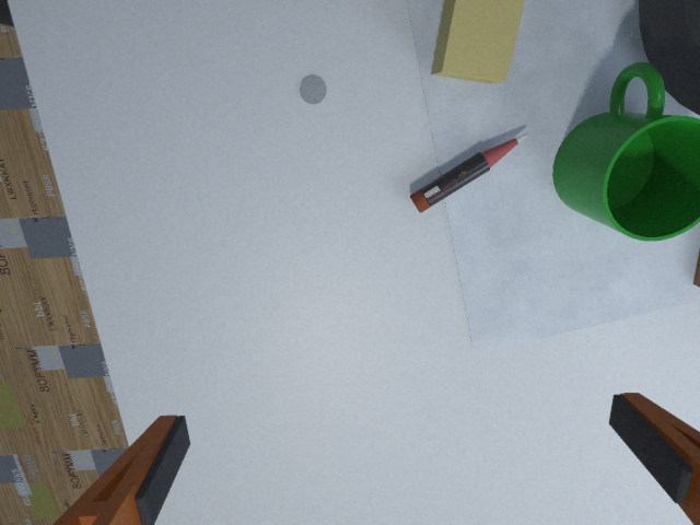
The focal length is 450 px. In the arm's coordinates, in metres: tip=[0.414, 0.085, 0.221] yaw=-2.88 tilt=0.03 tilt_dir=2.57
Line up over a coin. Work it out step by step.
Coin: at (313, 90)
Where the gripper would land: (352, 187)
Offset right in the image ≈ -0.028 m
Offset up in the image ≈ 0.081 m
Image right, in the arm's axes = (cos(yaw), sin(yaw)) = (cos(-2.88), sin(-2.88)) = (-0.966, -0.259)
Image up, in the arm's axes = (-sin(yaw), cos(yaw)) = (0.259, -0.966)
Move = offset right × image right + offset up × image up = -0.028 × (-0.966, -0.259) + 0.081 × (0.259, -0.966) = (0.048, -0.071) m
Goal = tip + move = (0.414, 0.085) + (0.048, -0.071) = (0.462, 0.014) m
Length of the move = √(0.048² + (-0.071)²) = 0.086 m
Lined up before the move (within 0.02 m)? 0.086 ≥ 0.02, so no
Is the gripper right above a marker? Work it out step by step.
Marker: at (462, 175)
Where the gripper would land: (352, 187)
Offset right in the image ≈ 0.090 m
Offset up in the image ≈ 0.009 m
Image right, in the arm's axes = (cos(yaw), sin(yaw)) = (cos(-2.88), sin(-2.88)) = (-0.966, -0.259)
Image up, in the arm's axes = (-sin(yaw), cos(yaw)) = (0.259, -0.966)
Move = offset right × image right + offset up × image up = 0.090 × (-0.966, -0.259) + 0.009 × (0.259, -0.966) = (-0.085, -0.032) m
Goal = tip + move = (0.414, 0.085) + (-0.085, -0.032) = (0.329, 0.053) m
Length of the move = √((-0.085)² + (-0.032)²) = 0.091 m
Lined up (within 0.02 m)? 0.091 ≥ 0.02, so no
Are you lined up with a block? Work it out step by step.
Block: at (477, 39)
Where the gripper would land: (352, 187)
Offset right in the image ≈ 0.091 m
Offset up in the image ≈ 0.108 m
Image right, in the arm's axes = (cos(yaw), sin(yaw)) = (cos(-2.88), sin(-2.88)) = (-0.966, -0.259)
Image up, in the arm's axes = (-sin(yaw), cos(yaw)) = (0.259, -0.966)
Move = offset right × image right + offset up × image up = 0.091 × (-0.966, -0.259) + 0.108 × (0.259, -0.966) = (-0.060, -0.128) m
Goal = tip + move = (0.414, 0.085) + (-0.060, -0.128) = (0.354, -0.043) m
Length of the move = √((-0.060)² + (-0.128)²) = 0.141 m
Lined up (within 0.02 m)? 0.141 ≥ 0.02, so no
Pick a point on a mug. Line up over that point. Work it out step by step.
Mug: at (641, 172)
Where the gripper would land: (352, 187)
Offset right in the image ≈ 0.251 m
Offset up in the image ≈ 0.001 m
Image right, in the arm's axes = (cos(yaw), sin(yaw)) = (cos(-2.88), sin(-2.88)) = (-0.966, -0.259)
Image up, in the arm's axes = (-sin(yaw), cos(yaw)) = (0.259, -0.966)
Move = offset right × image right + offset up × image up = 0.251 × (-0.966, -0.259) + 0.001 × (0.259, -0.966) = (-0.242, -0.066) m
Goal = tip + move = (0.414, 0.085) + (-0.242, -0.066) = (0.172, 0.019) m
Length of the move = √((-0.242)² + (-0.066)²) = 0.251 m
Lined up before the move (within 0.02 m)? 0.251 ≥ 0.02, so no
